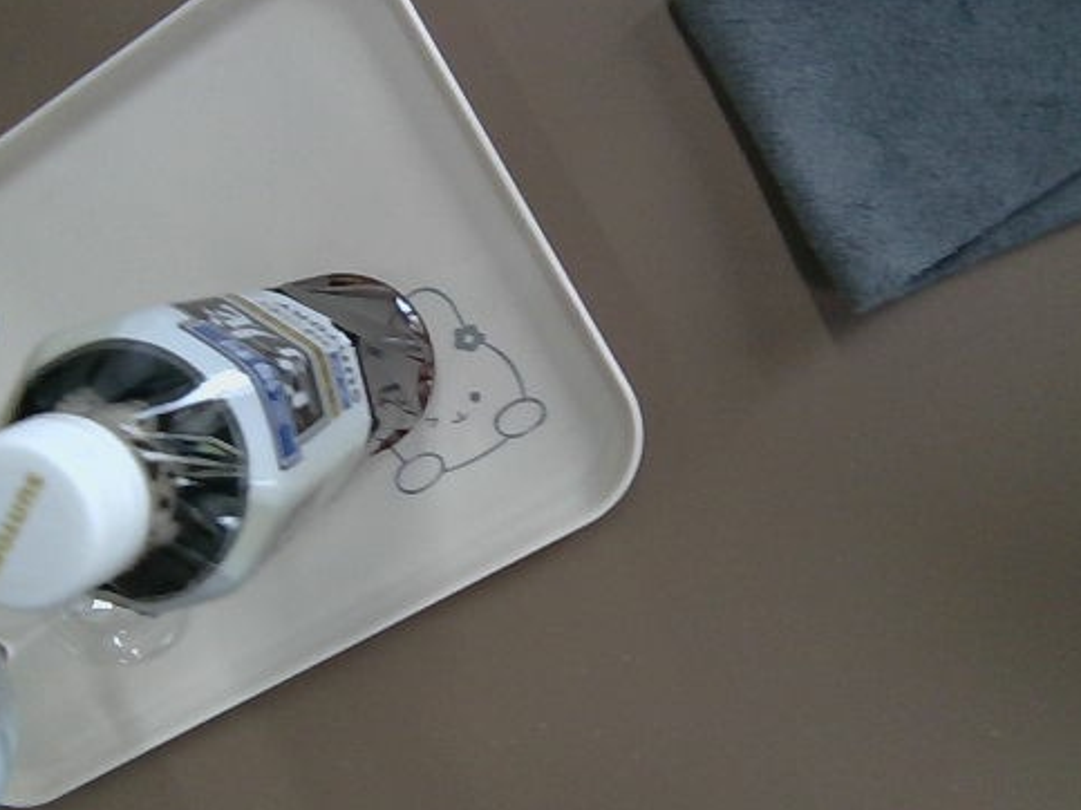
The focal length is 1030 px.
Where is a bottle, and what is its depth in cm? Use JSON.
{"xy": [168, 435], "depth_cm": 18.7}
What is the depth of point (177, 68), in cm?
36.2
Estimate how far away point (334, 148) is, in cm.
35.7
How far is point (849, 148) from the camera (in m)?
0.32
